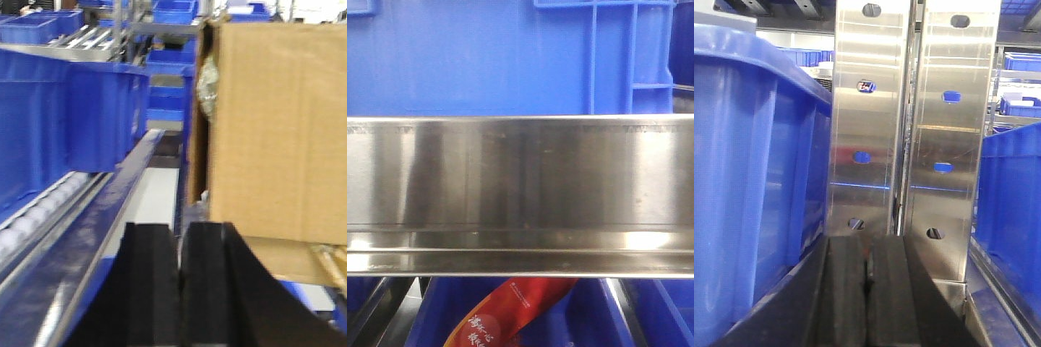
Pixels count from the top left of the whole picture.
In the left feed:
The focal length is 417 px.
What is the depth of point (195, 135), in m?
0.336
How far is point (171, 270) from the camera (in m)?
0.092
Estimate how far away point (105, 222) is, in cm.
36.8
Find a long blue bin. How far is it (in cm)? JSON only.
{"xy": [11, 129], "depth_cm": 42.2}
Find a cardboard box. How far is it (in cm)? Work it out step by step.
Position in the image: (321, 129)
Edge pixels: (326, 284), (328, 25)
Size in the image = √((328 − 326)² + (284 − 25)²) = 259 px
True size ≈ 19.5 cm
Depth = focal length × true size ÷ size in the image = 417 × 19.5 ÷ 259 = 31.4 cm
